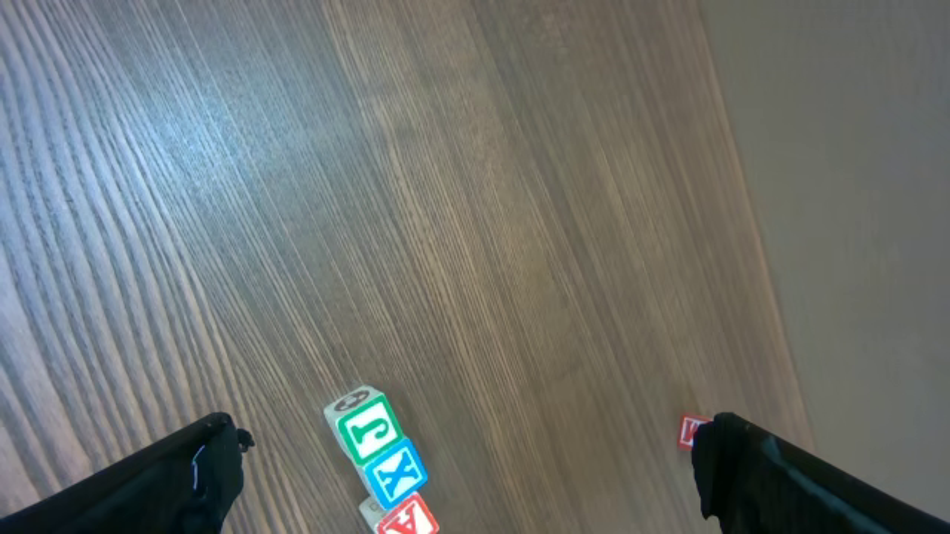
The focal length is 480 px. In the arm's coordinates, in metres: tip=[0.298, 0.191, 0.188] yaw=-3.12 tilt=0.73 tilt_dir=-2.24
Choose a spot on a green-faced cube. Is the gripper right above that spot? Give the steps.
Green-faced cube: pixel (361, 417)
Going straight down, the gripper lands at: (294, 351)
Gap right in the image ~ 0.030 m
Gap up in the image ~ -0.034 m
Image right, in the arm's axes = (cos(yaw), sin(yaw)) = (cos(-3.12), sin(-3.12)) = (-1.000, -0.022)
Image up, in the arm's axes = (-sin(yaw), cos(yaw)) = (0.022, -1.000)
Move = gap right * image right + gap up * image up = 0.030 * (-1.000, -0.022) + (-0.034) * (0.022, -1.000) = (-0.031, 0.033) m
Goal = tip + move = (0.298, 0.191) + (-0.031, 0.033) = (0.267, 0.224) m
Length of the move = sqrt((-0.031)**2 + 0.033**2) = 0.045 m
Lined up (within 0.02 m)? 0.045 >= 0.02, so no
